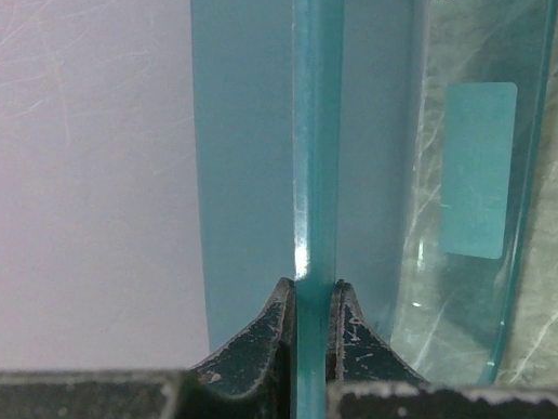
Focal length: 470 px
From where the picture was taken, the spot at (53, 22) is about 272 millimeters away.
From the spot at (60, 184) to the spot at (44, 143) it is 24 millimeters.
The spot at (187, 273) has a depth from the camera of 339 millimeters.
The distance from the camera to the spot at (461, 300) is 361 millimeters.
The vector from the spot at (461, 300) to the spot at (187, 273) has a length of 214 millimeters.
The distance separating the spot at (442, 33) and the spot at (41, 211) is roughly 315 millimeters.
